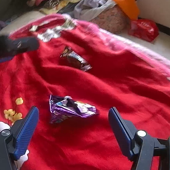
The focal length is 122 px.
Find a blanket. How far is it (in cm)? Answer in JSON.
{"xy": [124, 90], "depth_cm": 18.6}
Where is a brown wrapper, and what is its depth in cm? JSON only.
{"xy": [75, 59], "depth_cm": 24.0}
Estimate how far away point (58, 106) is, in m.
0.156
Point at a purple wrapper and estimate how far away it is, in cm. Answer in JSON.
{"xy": [70, 108], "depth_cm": 15.6}
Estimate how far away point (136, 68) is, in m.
0.194
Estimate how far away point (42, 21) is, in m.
0.577
